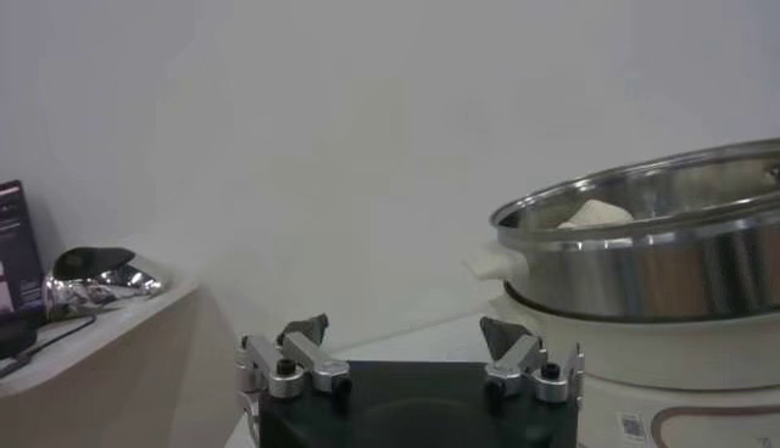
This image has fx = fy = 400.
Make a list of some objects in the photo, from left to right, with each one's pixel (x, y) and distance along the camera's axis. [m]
- black box: [21, 270], 0.695 m
- white electric cooker: [664, 273], 0.268 m

